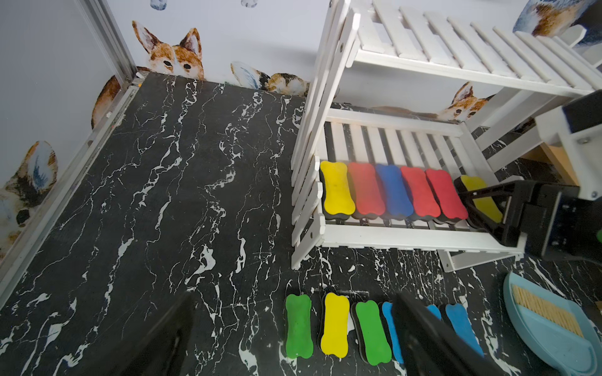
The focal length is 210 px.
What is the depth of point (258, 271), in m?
0.336
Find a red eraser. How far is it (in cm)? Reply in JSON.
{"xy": [368, 200], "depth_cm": 25.3}
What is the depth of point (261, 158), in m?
0.448
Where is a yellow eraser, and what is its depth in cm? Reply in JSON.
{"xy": [333, 342], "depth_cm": 29.0}
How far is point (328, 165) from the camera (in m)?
0.270
